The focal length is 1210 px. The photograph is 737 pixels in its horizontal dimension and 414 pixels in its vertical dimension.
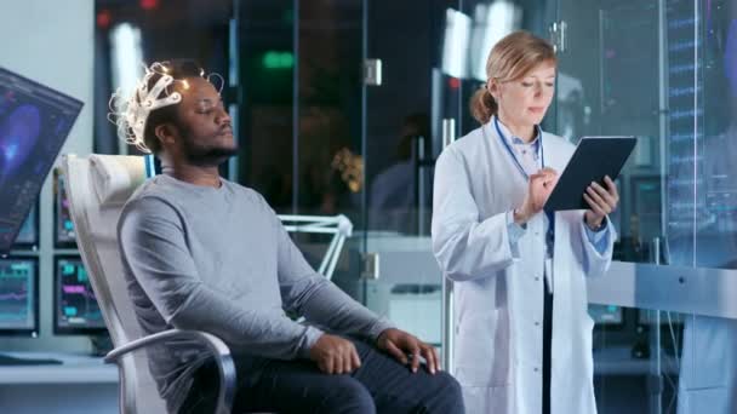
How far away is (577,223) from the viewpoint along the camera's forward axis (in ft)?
9.32

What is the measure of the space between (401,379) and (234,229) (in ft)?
1.57

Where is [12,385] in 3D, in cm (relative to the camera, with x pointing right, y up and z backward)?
(-134, -67, -456)

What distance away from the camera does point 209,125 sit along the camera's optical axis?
2.66 meters

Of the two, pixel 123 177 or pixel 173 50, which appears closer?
pixel 123 177

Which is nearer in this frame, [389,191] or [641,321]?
[641,321]

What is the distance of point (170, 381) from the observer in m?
2.52

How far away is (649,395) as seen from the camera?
3660 mm

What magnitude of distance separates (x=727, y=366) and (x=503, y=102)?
947mm

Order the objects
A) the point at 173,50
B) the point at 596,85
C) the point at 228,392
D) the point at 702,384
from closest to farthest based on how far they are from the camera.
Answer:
the point at 228,392 < the point at 702,384 < the point at 596,85 < the point at 173,50

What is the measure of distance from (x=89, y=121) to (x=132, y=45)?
22.3 inches

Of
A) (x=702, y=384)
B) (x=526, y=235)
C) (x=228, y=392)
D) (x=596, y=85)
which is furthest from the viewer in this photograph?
(x=596, y=85)

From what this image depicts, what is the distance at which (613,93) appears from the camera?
12.5 ft

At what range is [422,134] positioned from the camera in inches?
208

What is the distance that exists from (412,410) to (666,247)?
129cm

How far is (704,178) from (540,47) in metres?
0.73

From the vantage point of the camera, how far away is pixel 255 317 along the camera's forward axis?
239 centimetres

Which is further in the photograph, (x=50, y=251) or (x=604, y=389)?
(x=50, y=251)

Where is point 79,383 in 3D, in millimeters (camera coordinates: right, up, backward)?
(-1084, -662, -4535)

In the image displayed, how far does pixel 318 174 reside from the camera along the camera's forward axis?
20.1 feet

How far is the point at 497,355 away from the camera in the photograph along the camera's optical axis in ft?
9.18

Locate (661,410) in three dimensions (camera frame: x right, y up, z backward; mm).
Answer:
(865, -604, -3574)

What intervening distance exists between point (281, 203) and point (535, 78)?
3.32m
